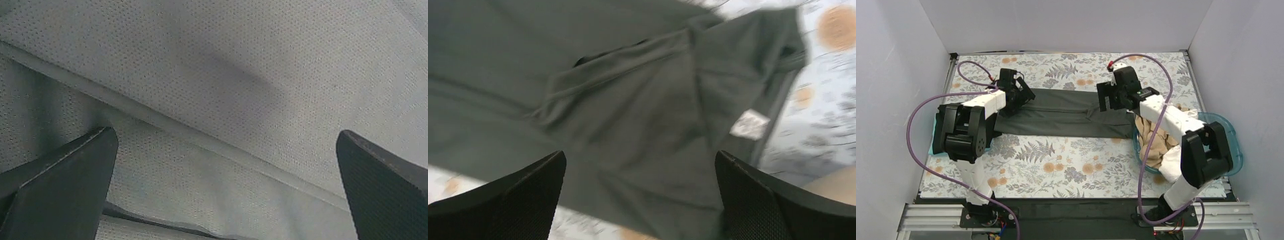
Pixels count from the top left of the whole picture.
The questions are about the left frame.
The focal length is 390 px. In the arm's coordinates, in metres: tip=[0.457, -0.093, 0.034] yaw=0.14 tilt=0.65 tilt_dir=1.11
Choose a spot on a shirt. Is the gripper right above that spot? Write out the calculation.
Shirt: pixel (215, 48)
Spot straight below the gripper: (206, 119)
Gap right in the picture ≈ 0.003 m
Gap up in the picture ≈ 0.032 m
Picture right, in the arm's axes = (cos(yaw), sin(yaw)) = (cos(0.14), sin(0.14)) = (0.990, 0.140)
Picture up, in the arm's axes = (-sin(yaw), cos(yaw)) = (-0.140, 0.990)
Move = gap right × picture right + gap up × picture up = 0.003 × (0.990, 0.140) + 0.032 × (-0.140, 0.990) = (-0.002, 0.032) m
New position = tip + move = (0.457, -0.093) + (-0.002, 0.032) = (0.455, -0.061) m
Length of the move = √((-0.002)² + 0.032²) = 0.032 m
Lined up (within 0.02 m)? 0.032 ≥ 0.02, so no
